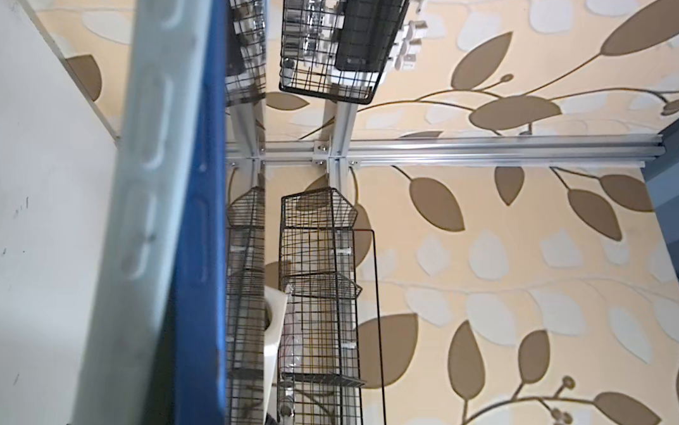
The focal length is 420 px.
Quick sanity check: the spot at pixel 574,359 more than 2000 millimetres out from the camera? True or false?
False.
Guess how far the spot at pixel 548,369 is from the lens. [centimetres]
~74.0 centimetres.
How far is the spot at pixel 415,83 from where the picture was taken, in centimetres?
~69.8 centimetres.
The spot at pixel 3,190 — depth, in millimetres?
~396 millimetres.
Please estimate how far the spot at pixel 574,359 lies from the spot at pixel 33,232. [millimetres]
~801 millimetres.
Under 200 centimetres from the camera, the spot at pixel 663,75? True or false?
True.
